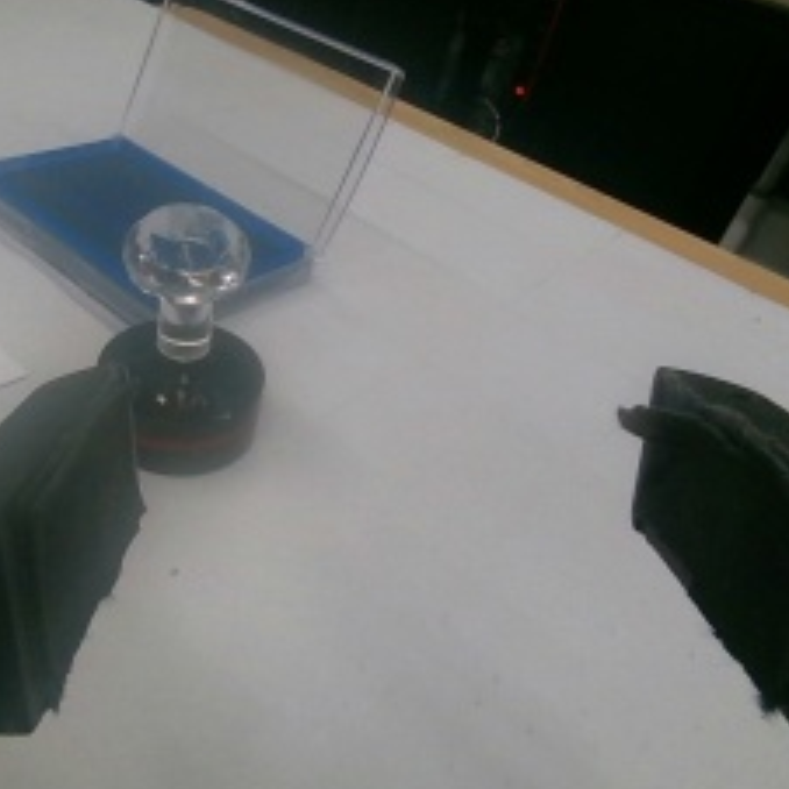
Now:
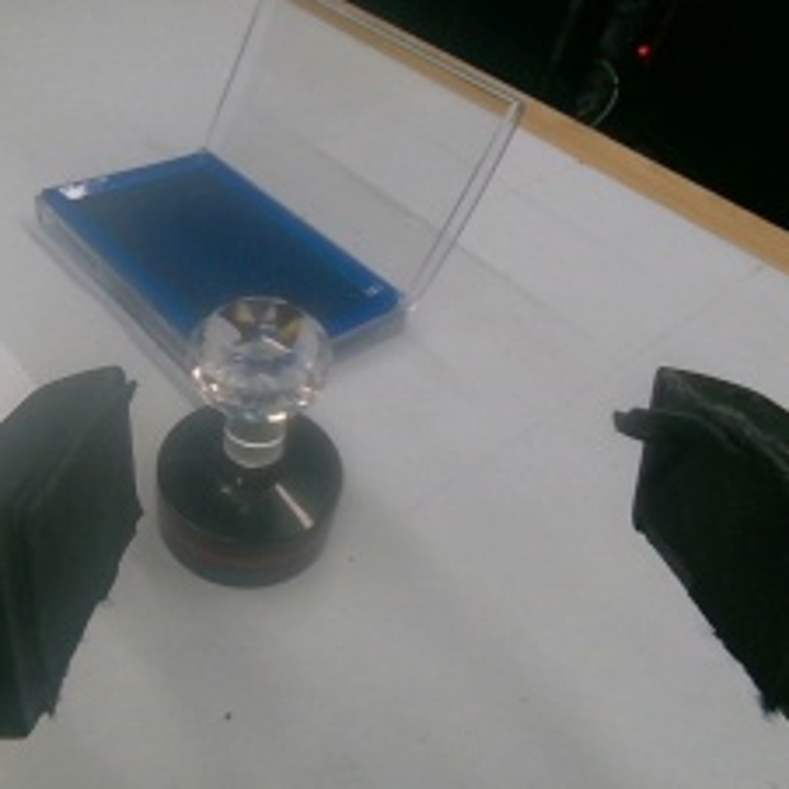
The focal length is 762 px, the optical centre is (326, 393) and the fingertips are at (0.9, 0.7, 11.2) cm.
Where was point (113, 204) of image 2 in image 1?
[37, 176]
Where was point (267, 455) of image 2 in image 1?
[196, 352]
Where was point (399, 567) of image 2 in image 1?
[321, 457]
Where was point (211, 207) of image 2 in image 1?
[129, 180]
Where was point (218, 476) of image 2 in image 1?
[159, 391]
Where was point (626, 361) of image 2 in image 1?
[510, 302]
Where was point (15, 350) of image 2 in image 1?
out of view
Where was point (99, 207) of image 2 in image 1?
[24, 179]
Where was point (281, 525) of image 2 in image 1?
[211, 417]
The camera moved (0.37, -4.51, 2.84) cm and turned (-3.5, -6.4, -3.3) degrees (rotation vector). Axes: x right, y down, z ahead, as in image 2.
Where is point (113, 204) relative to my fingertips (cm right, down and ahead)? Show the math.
Match in image 1: (37, 176)
Lens distortion: small
With the camera's turn undone = (37, 176) rotated by (3.5, 6.4, 3.3) degrees = (140, 119)
Parallax in y = 119 - 204 = -85 px
Pixels from centre = 119 - 393 = -274 px
Depth = (focal length * move down - pixels from centre * move ahead) / parallax = (762 * (-4.51) - (-274) * 2.84) / (-85) = (-3436.62 - (-778.16)) / (-85) = -2658.46 / (-85) = 31.3 cm
Right of the camera = (x - centre x) * depth / focal length = (113 - 326) * 31.3 / 762 = -8.7 cm
Down from the camera = (y - centre y) * depth / focal length = (204 - 393) * 31.3 / 762 = -7.8 cm
Offset = (right, down, depth) - fingertips = (-8.7, -7.8, 31.3) - (0.9, 0.7, 11.2) = (-9.6, -8.5, 20.1) cm
Is that point where the fingertips would close? no
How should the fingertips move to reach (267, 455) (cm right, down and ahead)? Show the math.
Match in image 1: (196, 352)
Lens distortion: small
With the camera's turn undone = (196, 352) rotated by (3.5, 6.4, 3.3) degrees = (286, 301)
Parallax in y = 301 - 455 = -154 px
Pixels from centre = 301 - 393 = -92 px
Depth = (focal length * move down - pixels from centre * move ahead) / parallax = (762 * (-4.51) - (-92) * 2.84) / (-154) = (-3436.62 - (-261.28)) / (-154) = -3175.34 / (-154) = 20.6 cm
Right of the camera = (x - centre x) * depth / focal length = (267 - 326) * 20.6 / 762 = -1.6 cm
Down from the camera = (y - centre y) * depth / focal length = (455 - 393) * 20.6 / 762 = 1.7 cm
Offset = (right, down, depth) - fingertips = (-1.6, 1.7, 20.6) - (0.9, 0.7, 11.2) = (-2.5, 1.0, 9.4) cm
Is that point where the fingertips would close? no
